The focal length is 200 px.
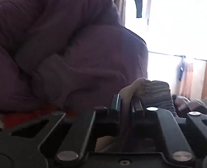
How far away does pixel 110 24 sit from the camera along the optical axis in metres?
0.693

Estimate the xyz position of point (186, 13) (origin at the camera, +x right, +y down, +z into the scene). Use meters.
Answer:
(1.571, -1.318, 3.282)

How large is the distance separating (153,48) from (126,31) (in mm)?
3002

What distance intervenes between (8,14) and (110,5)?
1.280ft

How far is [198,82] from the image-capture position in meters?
3.418

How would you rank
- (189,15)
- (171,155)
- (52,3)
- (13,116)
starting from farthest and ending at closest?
(189,15) → (52,3) → (13,116) → (171,155)

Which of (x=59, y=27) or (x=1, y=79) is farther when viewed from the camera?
(x=59, y=27)

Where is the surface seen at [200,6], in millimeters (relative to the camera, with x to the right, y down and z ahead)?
(1824, -1435, 3139)

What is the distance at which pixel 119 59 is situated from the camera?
62.7cm

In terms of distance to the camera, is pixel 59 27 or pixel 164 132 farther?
pixel 59 27

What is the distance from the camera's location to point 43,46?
657 millimetres

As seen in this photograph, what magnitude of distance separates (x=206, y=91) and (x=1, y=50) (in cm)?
355.9

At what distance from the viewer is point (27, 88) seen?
0.685m

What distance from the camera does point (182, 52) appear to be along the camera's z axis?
3.423 meters

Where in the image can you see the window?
(184, 31)

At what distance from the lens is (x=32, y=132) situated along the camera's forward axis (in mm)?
85

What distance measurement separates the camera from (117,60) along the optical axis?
0.623 m

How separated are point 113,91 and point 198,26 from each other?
3333 millimetres
